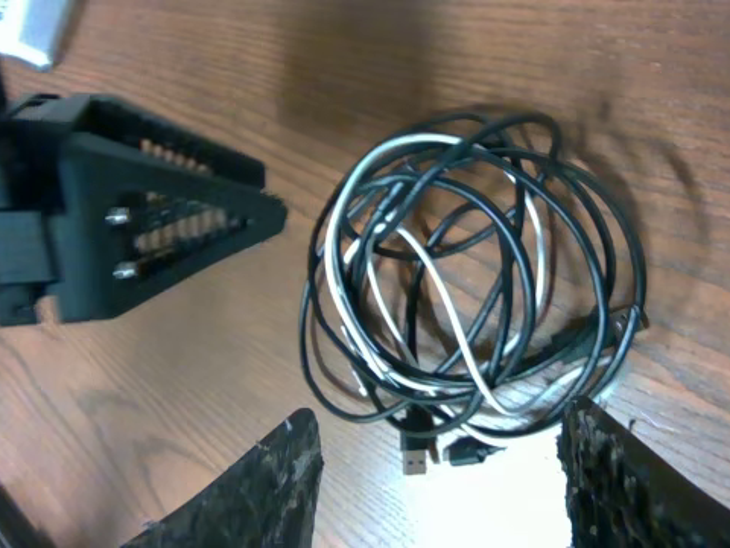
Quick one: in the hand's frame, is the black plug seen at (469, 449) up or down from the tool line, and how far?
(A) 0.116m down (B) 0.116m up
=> A
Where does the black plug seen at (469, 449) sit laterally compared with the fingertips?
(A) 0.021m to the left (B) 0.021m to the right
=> B
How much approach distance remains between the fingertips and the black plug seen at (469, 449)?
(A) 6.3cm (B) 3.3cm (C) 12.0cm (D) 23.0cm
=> C
